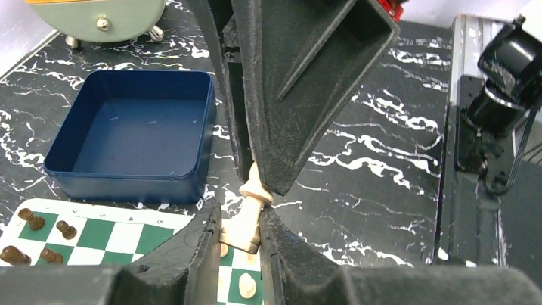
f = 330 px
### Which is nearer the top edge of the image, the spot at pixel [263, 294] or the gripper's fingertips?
The gripper's fingertips are nearer the top of the image than the spot at pixel [263, 294].

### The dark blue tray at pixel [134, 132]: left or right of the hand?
Left, I think.

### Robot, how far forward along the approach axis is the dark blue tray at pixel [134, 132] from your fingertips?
0.263 meters along the approach axis.

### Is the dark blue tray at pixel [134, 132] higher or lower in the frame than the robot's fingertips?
The dark blue tray at pixel [134, 132] is higher in the frame.

